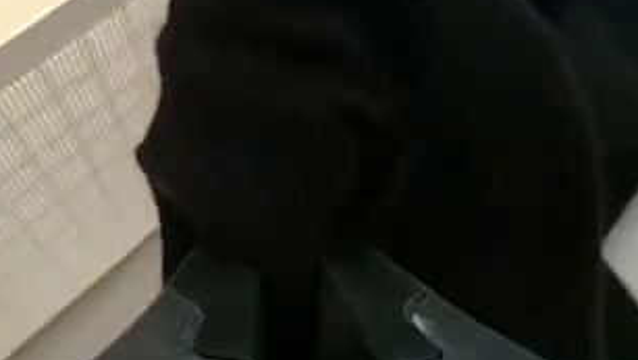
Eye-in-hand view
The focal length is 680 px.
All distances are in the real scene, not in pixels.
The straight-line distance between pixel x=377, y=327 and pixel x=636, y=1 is 49.9 centimeters.
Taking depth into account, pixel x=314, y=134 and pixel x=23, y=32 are 24.1 centimeters apart.
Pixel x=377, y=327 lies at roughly 6.9 centimeters from the camera.
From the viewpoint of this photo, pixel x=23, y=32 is 28.8 centimeters away.
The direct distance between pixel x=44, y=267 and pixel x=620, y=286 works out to 33.9 centimeters.
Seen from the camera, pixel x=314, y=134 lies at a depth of 9.6 centimeters.
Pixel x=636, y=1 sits 49.7 centimeters from the camera.
